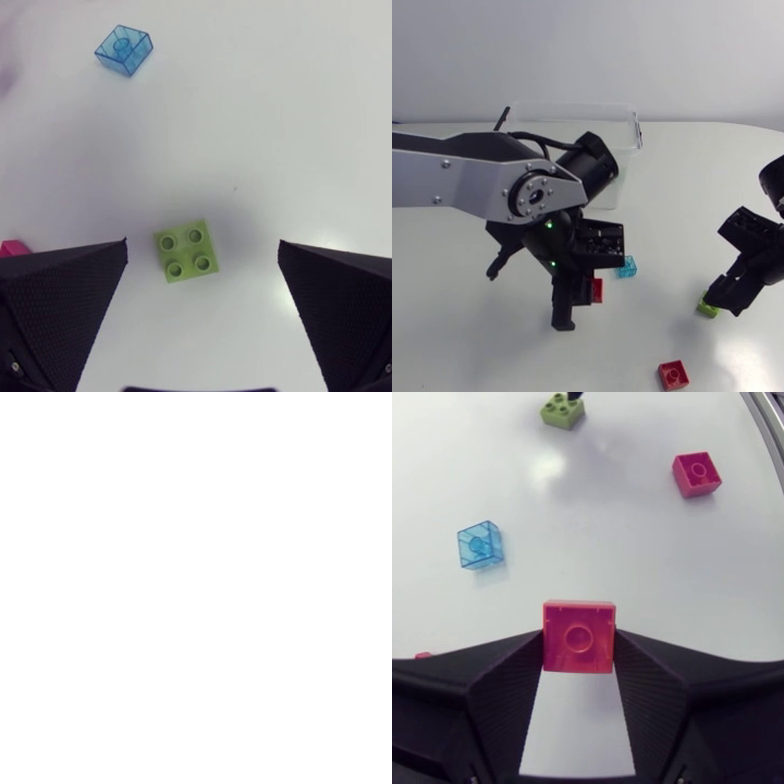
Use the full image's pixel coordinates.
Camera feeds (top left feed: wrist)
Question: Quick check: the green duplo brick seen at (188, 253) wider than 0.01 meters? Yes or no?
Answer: Yes

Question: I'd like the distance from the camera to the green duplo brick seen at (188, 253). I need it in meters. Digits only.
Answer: 0.138

